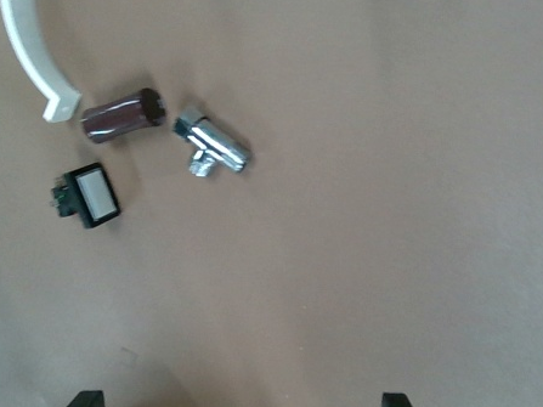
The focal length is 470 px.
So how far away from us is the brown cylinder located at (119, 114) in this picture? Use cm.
34.9 cm
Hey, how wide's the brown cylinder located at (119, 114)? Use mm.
24 mm
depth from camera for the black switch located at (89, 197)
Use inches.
15.6 in
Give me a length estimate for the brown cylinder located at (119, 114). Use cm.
6.6 cm
